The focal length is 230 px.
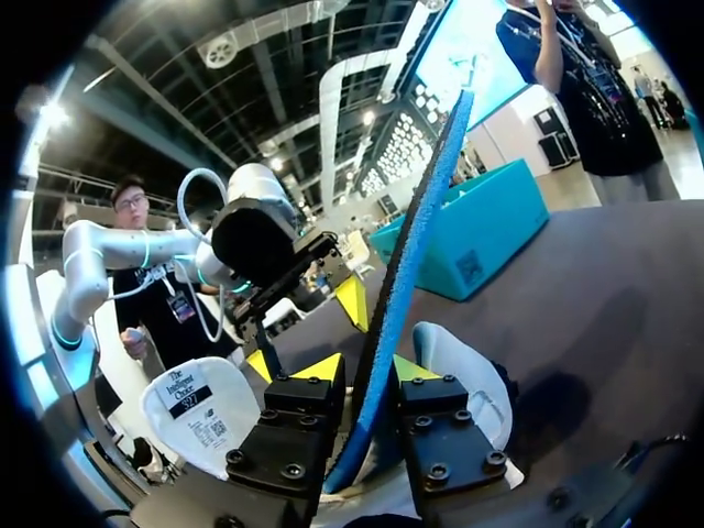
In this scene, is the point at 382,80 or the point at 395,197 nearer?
the point at 382,80

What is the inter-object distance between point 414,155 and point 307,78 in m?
4.14

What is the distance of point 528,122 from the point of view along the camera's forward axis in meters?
3.51

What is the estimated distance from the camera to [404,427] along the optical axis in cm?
6.3

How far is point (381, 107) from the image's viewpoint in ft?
19.98

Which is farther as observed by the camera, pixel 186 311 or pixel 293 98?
pixel 293 98

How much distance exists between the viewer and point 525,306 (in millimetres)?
233

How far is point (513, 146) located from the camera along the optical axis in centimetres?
419.6

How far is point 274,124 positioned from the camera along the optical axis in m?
5.20

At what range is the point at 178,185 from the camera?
4.46 m

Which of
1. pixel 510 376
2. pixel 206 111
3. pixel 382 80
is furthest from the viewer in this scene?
pixel 382 80

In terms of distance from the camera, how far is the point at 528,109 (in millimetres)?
3297

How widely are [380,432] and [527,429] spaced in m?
0.12

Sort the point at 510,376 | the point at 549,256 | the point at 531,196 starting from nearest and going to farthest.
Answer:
the point at 510,376, the point at 549,256, the point at 531,196

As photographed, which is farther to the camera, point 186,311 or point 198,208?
point 198,208

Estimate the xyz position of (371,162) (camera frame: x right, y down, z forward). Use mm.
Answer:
(133, -3845, 7601)

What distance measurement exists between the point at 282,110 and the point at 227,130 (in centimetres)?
156.7

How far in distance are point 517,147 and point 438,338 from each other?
612.8 cm

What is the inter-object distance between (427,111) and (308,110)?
356.9 cm

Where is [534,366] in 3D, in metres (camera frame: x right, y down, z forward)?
(0.150, 0.087, 0.155)

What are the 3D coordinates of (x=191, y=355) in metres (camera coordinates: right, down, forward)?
(-0.695, 0.338, 0.677)

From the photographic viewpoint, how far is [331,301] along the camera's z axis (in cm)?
87.4

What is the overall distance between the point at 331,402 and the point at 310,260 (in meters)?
0.16
